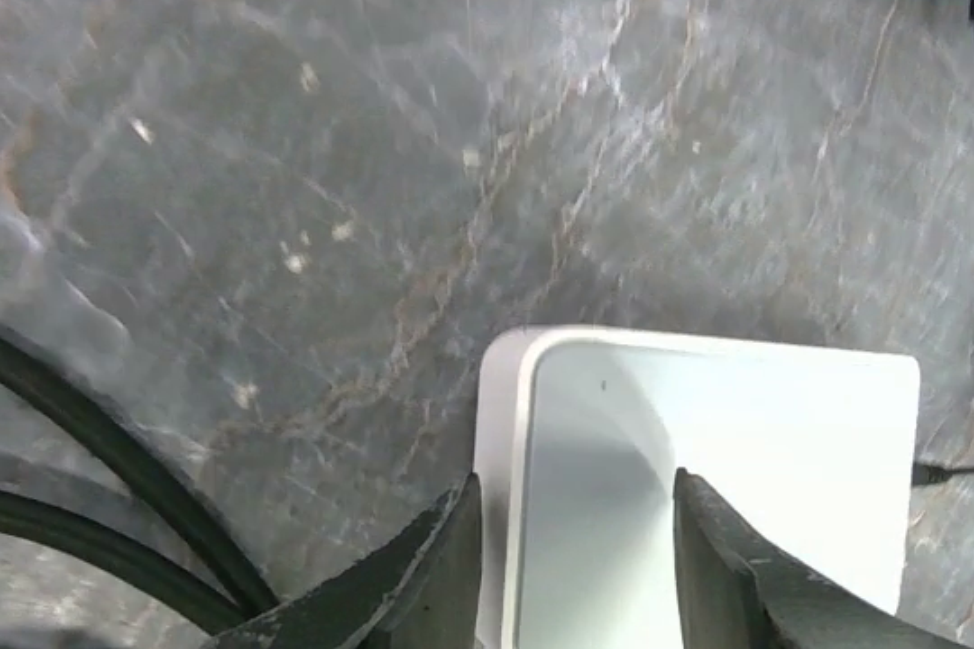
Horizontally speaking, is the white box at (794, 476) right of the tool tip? Yes.
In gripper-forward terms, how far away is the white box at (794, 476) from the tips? 1.4 centimetres.
